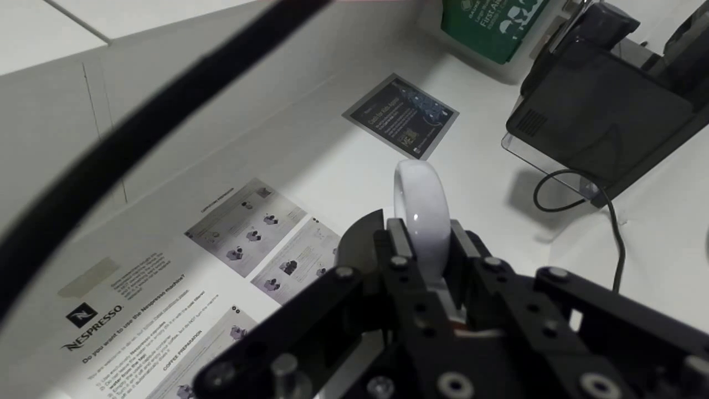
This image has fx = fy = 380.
| depth at the spot at pixel 170,236 | 22 inches |
| the spot at pixel 109,262 z-depth | 20 inches |
| farther object (the spot at pixel 258,129 | the spot at pixel 121,278) | the spot at pixel 258,129 |
| the spot at pixel 552,278 distance from lens | 5 inches |
| the spot at pixel 371,132 z-depth | 35 inches |
| viewer distance to the spot at pixel 247,138 | 29 inches |
| the spot at pixel 247,138 → the spot at pixel 552,278 length | 27 inches |
